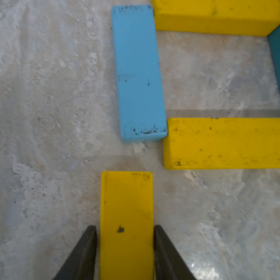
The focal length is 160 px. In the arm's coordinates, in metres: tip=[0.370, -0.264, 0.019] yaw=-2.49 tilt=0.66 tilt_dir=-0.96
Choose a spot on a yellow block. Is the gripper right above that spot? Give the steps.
Yellow block: pixel (126, 198)
Spot straight below the gripper: (125, 231)
Gap right in the image ~ 0.000 m
Gap up in the image ~ 0.020 m
Image right, in the arm's axes = (cos(yaw), sin(yaw)) = (cos(-2.49), sin(-2.49)) = (-0.795, -0.606)
Image up, in the arm's axes = (-sin(yaw), cos(yaw)) = (0.606, -0.795)
Move = gap right * image right + gap up * image up = 0.000 * (-0.795, -0.606) + 0.020 * (0.606, -0.795) = (0.012, -0.016) m
Target = tip + move = (0.370, -0.264) + (0.012, -0.016) = (0.382, -0.280) m
Length of the move = sqrt(0.012**2 + (-0.016)**2) = 0.02000 m
Lined up (within 0.02 m)? 0.02000 >= 0.02, so no
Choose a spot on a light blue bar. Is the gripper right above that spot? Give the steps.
Light blue bar: pixel (138, 73)
Spot straight below the gripper: (125, 231)
Gap right in the image ~ 0.009 m
Gap up in the image ~ 0.091 m
Image right, in the arm's axes = (cos(yaw), sin(yaw)) = (cos(-2.49), sin(-2.49)) = (-0.795, -0.606)
Image up, in the arm's axes = (-sin(yaw), cos(yaw)) = (0.606, -0.795)
Move = gap right * image right + gap up * image up = 0.009 * (-0.795, -0.606) + 0.091 * (0.606, -0.795) = (0.048, -0.078) m
Target = tip + move = (0.370, -0.264) + (0.048, -0.078) = (0.418, -0.342) m
Length of the move = sqrt(0.048**2 + (-0.078)**2) = 0.092 m
Lined up (within 0.02 m)? 0.092 >= 0.02, so no
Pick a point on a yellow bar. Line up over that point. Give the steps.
Yellow bar: pixel (239, 143)
Spot straight below the gripper: (125, 231)
Gap right in the image ~ 0.069 m
Gap up in the image ~ 0.049 m
Image right, in the arm's axes = (cos(yaw), sin(yaw)) = (cos(-2.49), sin(-2.49)) = (-0.795, -0.606)
Image up, in the arm's axes = (-sin(yaw), cos(yaw)) = (0.606, -0.795)
Move = gap right * image right + gap up * image up = 0.069 * (-0.795, -0.606) + 0.049 * (0.606, -0.795) = (-0.025, -0.081) m
Target = tip + move = (0.370, -0.264) + (-0.025, -0.081) = (0.345, -0.345) m
Length of the move = sqrt((-0.025)**2 + (-0.081)**2) = 0.085 m
Lined up to begin with (within 0.02 m)? 0.085 >= 0.02, so no
